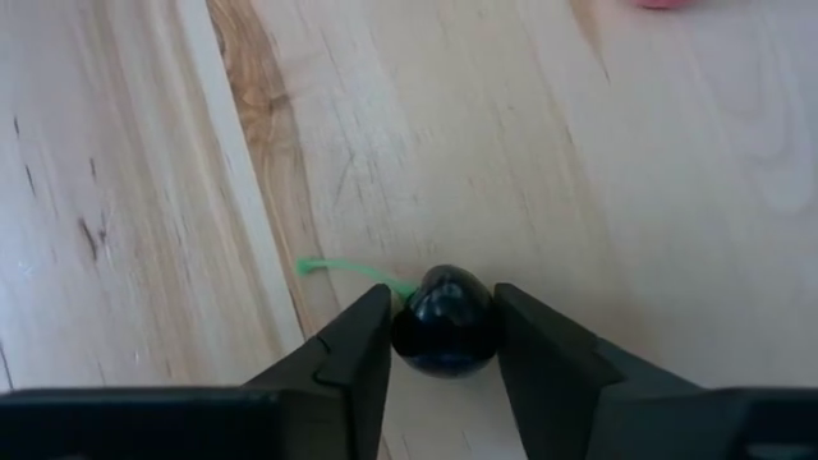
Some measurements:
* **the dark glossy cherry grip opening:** 0.023 metres
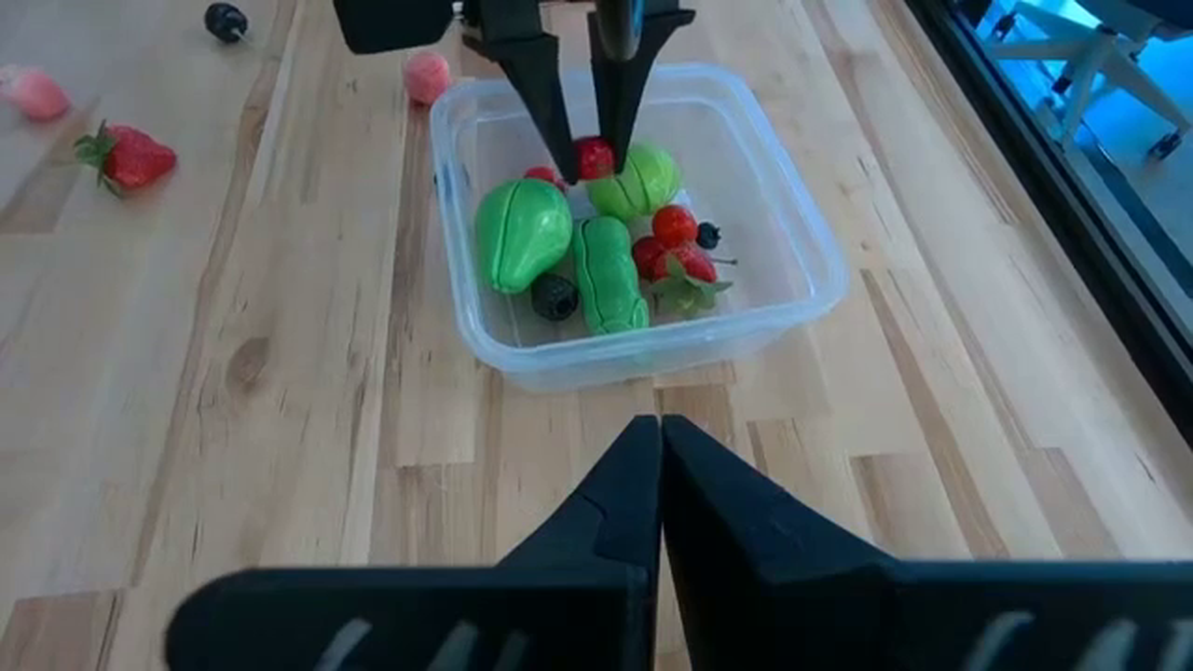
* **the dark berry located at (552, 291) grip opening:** 0.025 metres
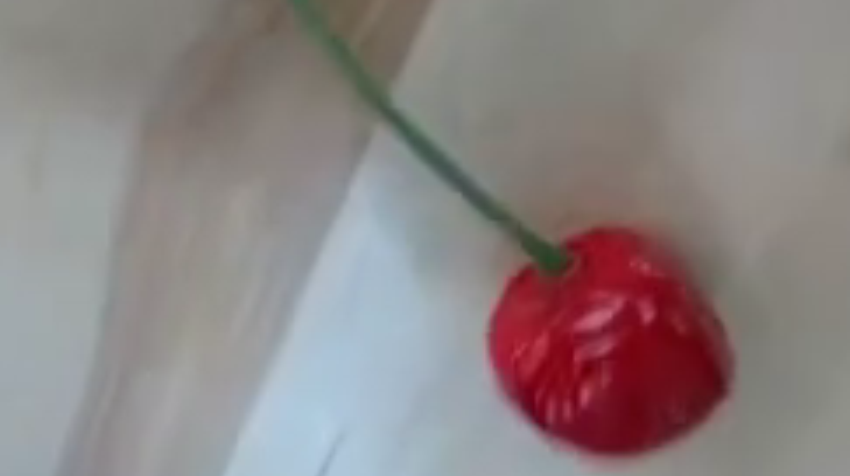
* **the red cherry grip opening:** 0.022 metres
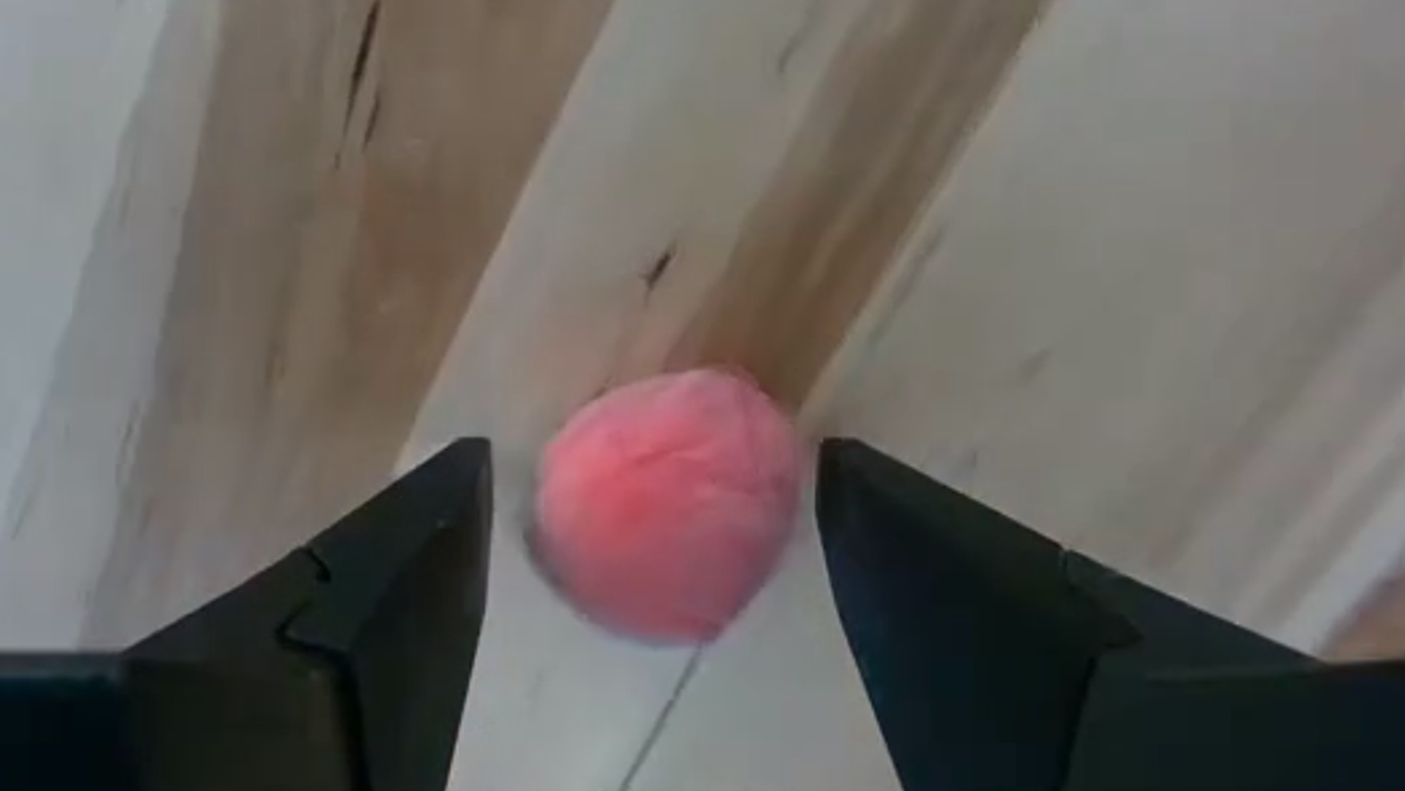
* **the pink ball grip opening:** 0.030 metres
